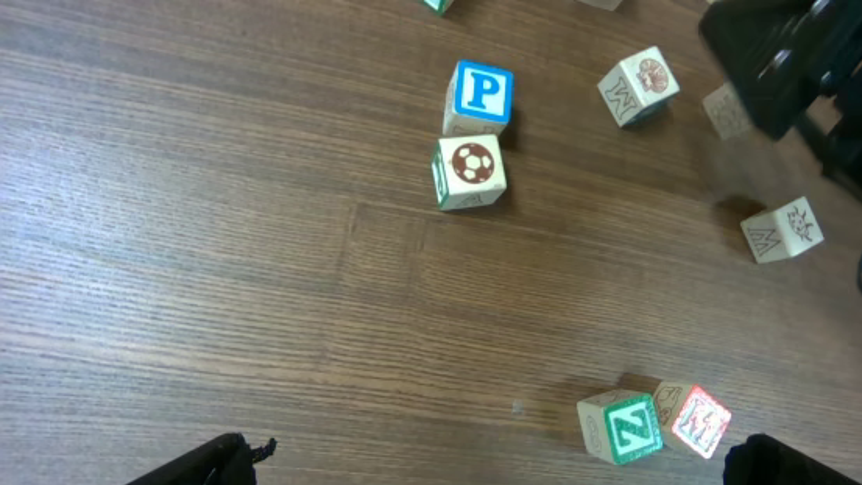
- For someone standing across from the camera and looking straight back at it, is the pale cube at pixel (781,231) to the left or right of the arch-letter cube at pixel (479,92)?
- left
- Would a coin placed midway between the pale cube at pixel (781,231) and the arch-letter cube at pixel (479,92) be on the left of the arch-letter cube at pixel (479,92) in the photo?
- no
